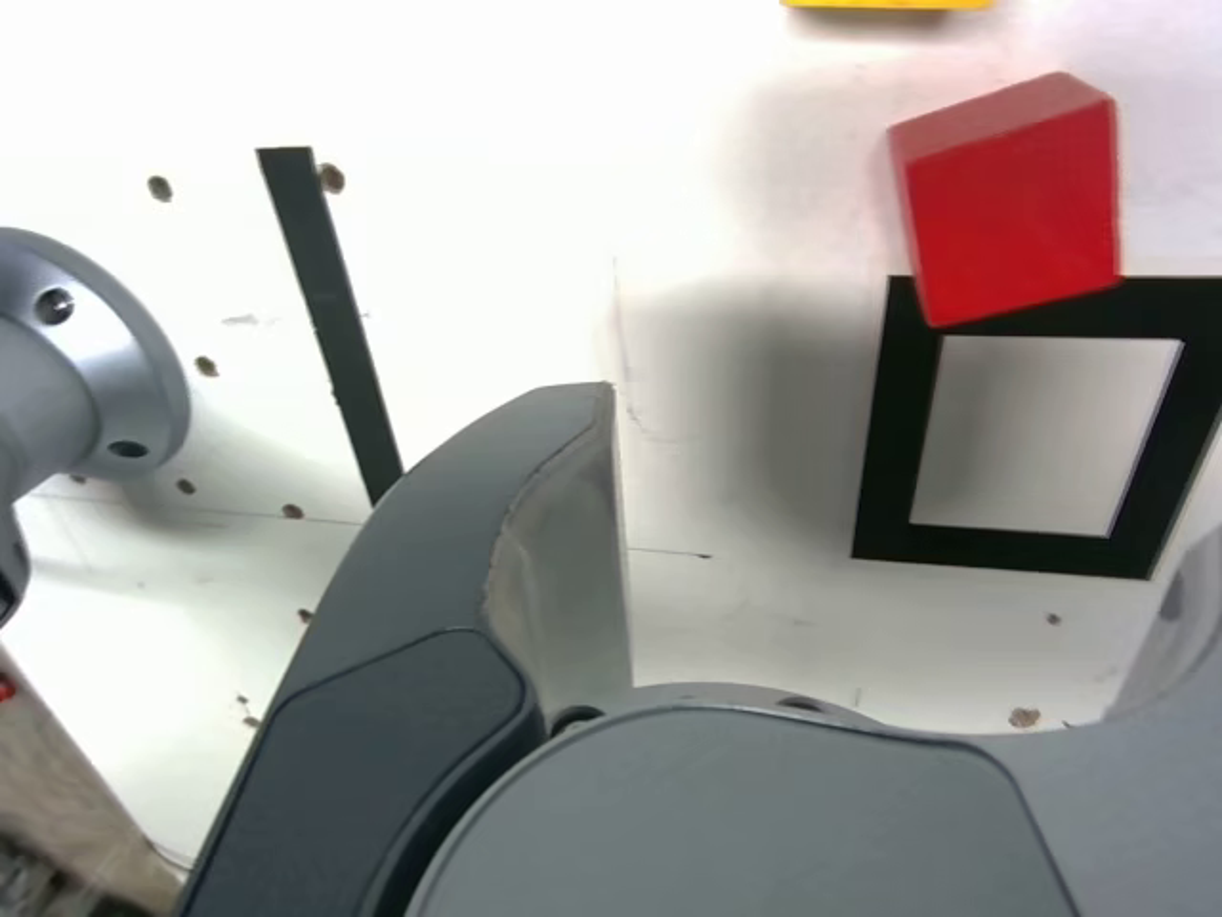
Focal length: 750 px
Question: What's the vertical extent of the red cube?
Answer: approx. 4.1 cm

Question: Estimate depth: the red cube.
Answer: approx. 15.8 cm

